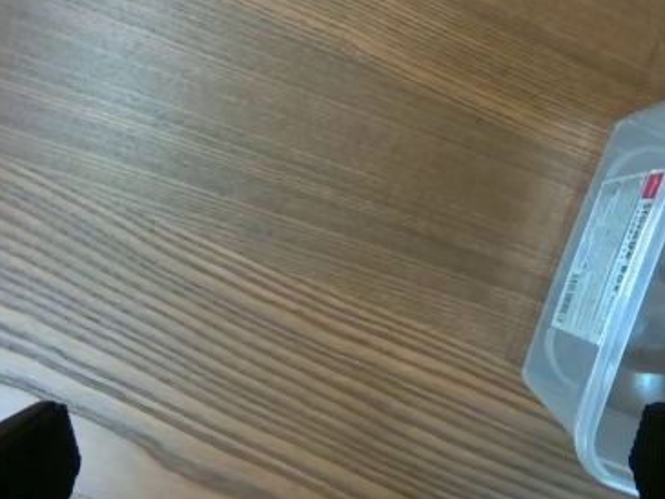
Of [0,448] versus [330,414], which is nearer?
[0,448]

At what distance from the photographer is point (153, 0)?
0.31 m

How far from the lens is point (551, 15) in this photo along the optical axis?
315mm

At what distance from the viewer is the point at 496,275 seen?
1.064 feet

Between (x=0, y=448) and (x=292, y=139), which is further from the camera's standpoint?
(x=292, y=139)

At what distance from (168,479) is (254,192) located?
16.1cm

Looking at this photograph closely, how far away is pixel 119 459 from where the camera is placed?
0.32m

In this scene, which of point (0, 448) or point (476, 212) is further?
point (476, 212)

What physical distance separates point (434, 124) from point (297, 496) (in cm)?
21.6

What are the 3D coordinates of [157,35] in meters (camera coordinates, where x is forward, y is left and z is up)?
(0.307, 0.091, 0.112)

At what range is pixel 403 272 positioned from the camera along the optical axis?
0.32 meters

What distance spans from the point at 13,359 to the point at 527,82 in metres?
0.31

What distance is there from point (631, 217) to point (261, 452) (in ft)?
0.73

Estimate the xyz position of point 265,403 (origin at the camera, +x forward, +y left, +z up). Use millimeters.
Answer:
(325, 36, -83)

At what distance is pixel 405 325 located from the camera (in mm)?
324

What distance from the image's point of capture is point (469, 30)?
31.4 centimetres

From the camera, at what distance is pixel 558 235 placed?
1.063 feet

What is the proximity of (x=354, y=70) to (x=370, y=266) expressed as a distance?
10.6 cm

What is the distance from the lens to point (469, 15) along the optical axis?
1.027 ft

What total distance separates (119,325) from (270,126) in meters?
0.13

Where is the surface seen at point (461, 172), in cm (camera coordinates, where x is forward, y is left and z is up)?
(31.9, -7.1, 4.2)
